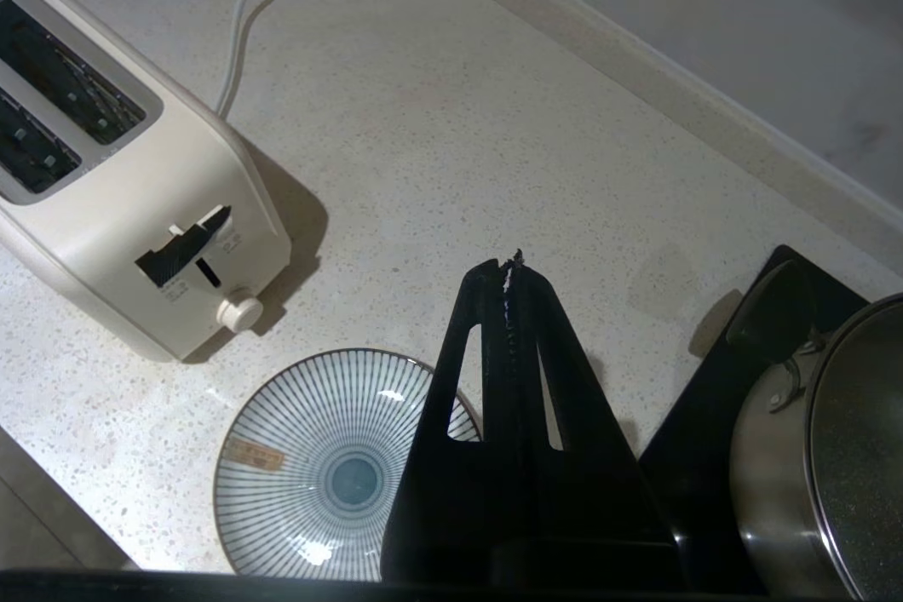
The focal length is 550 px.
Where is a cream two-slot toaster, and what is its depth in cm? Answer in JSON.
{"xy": [87, 174], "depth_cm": 28.1}
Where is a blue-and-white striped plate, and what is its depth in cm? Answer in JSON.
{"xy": [313, 467], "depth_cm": 38.9}
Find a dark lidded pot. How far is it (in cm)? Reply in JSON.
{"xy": [882, 444], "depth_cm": 37.1}
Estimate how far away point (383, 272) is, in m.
0.46
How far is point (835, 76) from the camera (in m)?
0.45
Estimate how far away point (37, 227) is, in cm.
26.8
